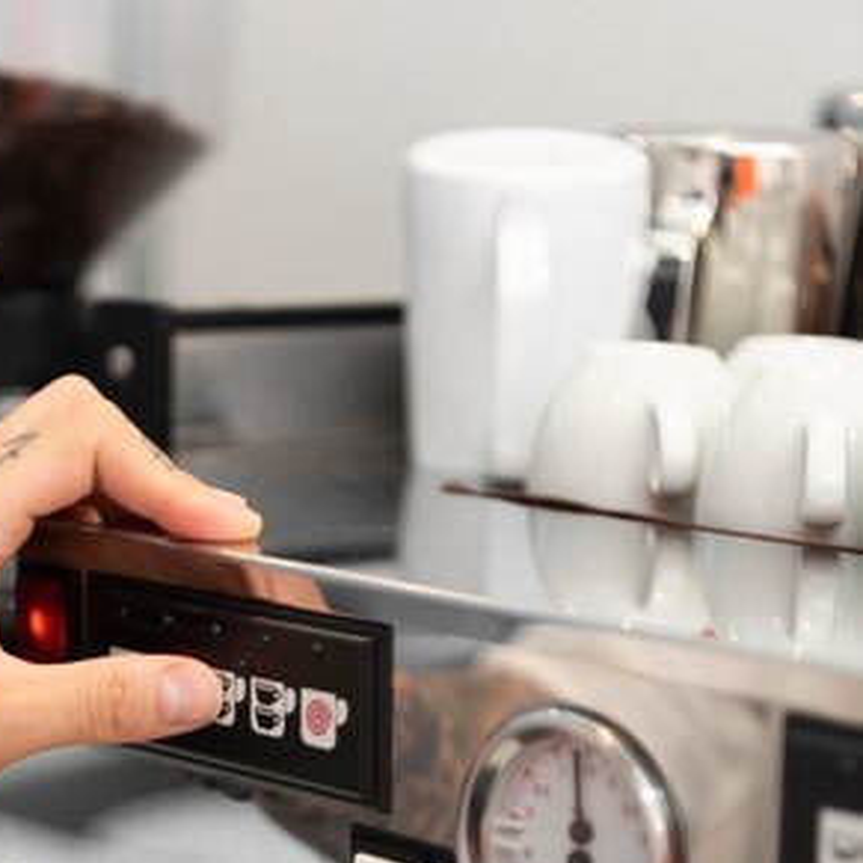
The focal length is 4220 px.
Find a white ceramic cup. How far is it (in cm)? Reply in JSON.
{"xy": [514, 283], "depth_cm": 125.9}
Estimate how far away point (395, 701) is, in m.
1.056
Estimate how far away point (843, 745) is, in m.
0.961
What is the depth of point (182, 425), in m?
1.318
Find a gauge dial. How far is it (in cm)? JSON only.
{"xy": [570, 849], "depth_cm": 102.3}
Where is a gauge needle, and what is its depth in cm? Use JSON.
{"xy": [579, 846], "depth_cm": 102.1}
